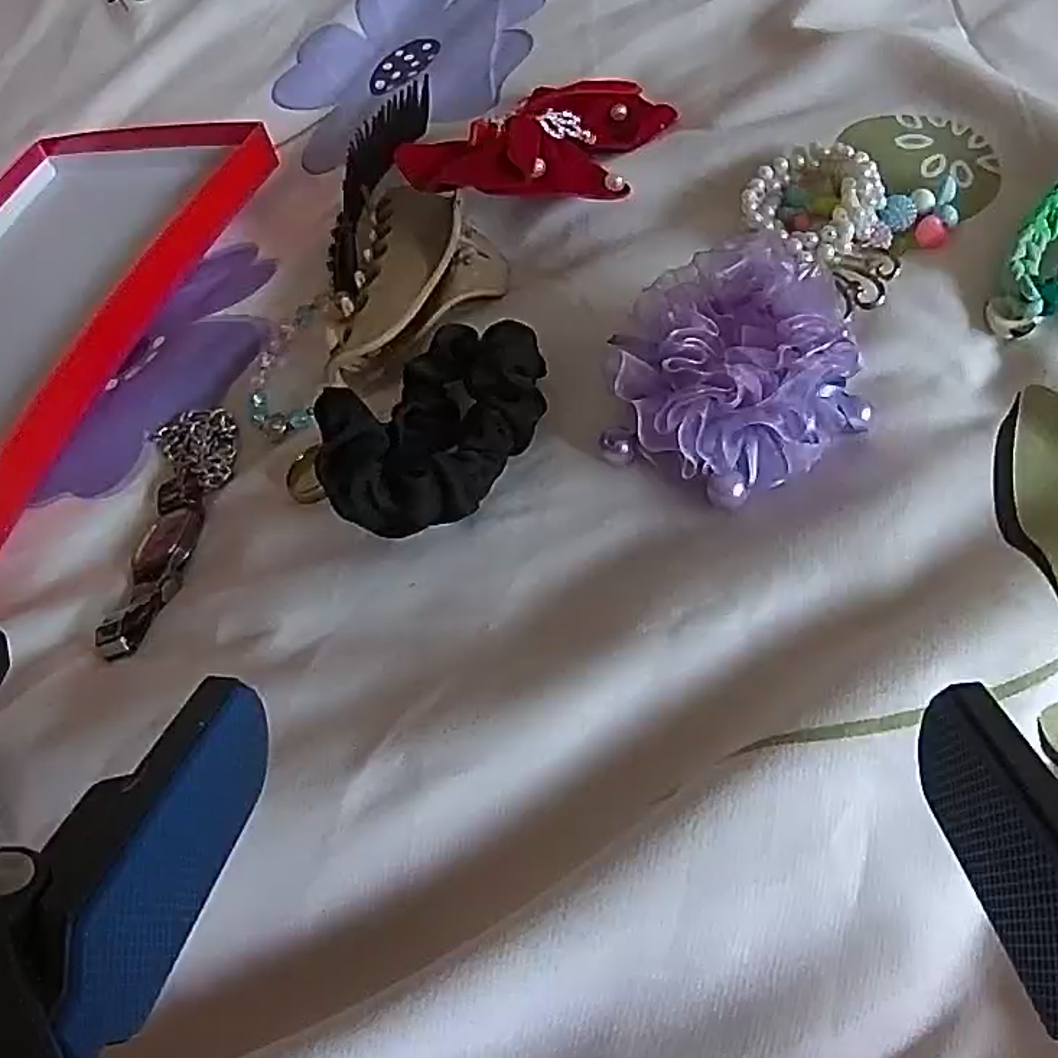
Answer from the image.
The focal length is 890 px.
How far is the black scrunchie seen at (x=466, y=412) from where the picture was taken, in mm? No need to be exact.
Approx. 272 mm

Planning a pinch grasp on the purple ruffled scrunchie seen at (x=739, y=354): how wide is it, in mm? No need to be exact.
Approx. 81 mm

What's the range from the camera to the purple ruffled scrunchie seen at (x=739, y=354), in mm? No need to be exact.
Approx. 246 mm

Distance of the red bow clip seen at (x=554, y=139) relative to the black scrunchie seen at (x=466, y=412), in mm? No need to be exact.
Approx. 138 mm

